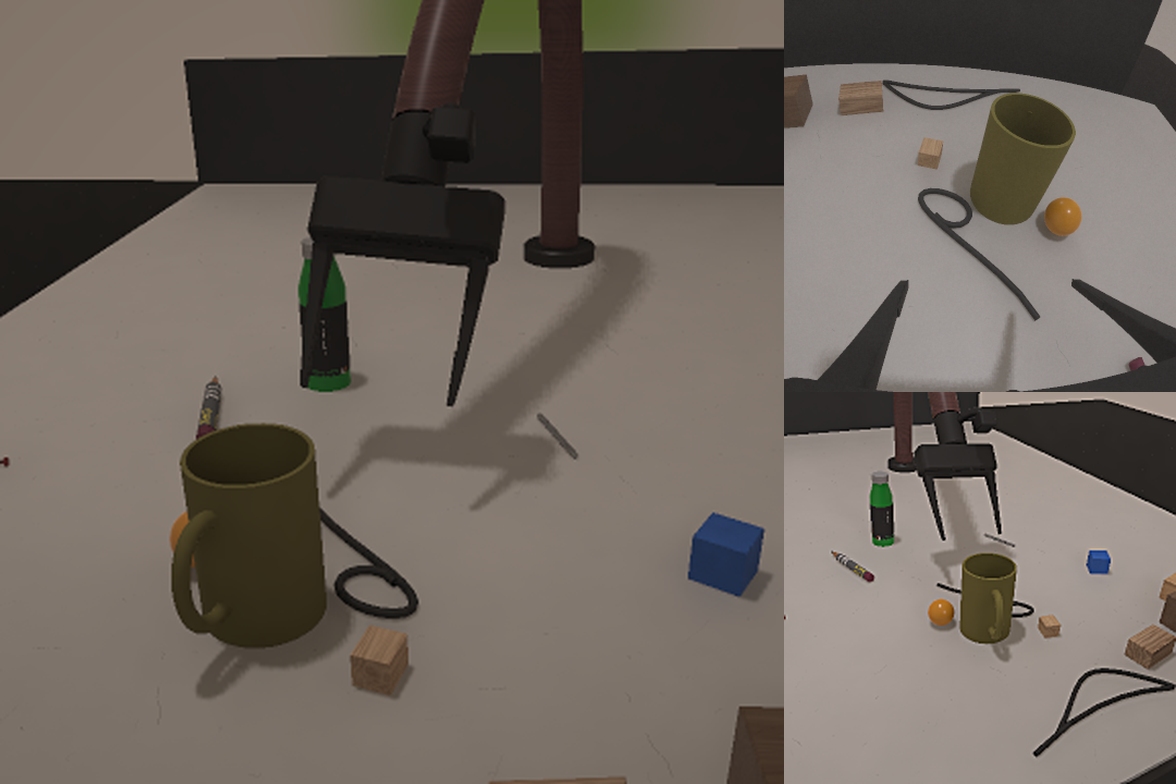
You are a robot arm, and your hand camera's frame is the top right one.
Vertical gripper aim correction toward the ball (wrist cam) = Up.
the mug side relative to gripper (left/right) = Right.
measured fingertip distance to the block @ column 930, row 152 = 18.6 centimetres.
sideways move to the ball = Right: 8.6 centimetres.
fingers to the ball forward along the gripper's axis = 9.8 centimetres.
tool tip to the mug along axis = 6.3 centimetres.
